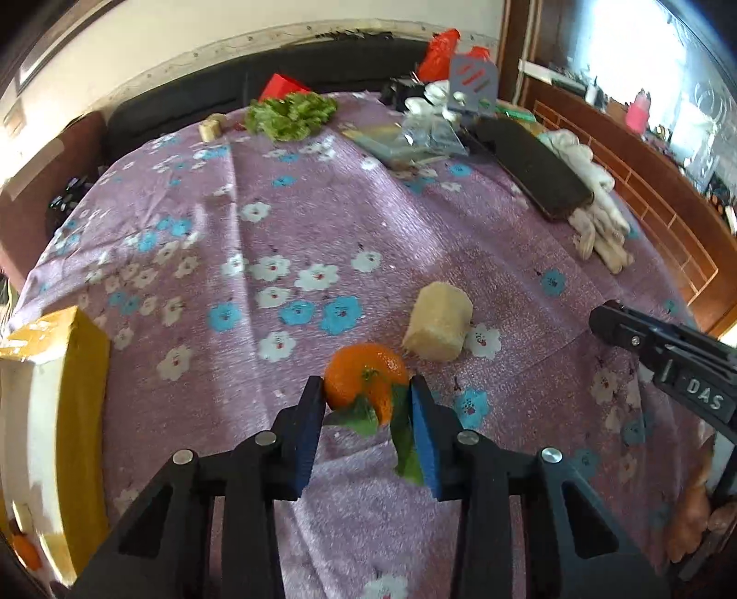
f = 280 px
Q1. The spot at pixel <476, 377> to the flowered cloth seen at <323, 221>, how far (inches)?
A1. 6.0 inches

Q2. Which object has the greater depth, the flowered cloth seen at <323, 221> or the spot at pixel <214, 143>?
A2. the spot at pixel <214, 143>

Q3. Check which of the spot at pixel <389, 151> and the spot at pixel <476, 377> is farther from the camera.
A3. the spot at pixel <389, 151>

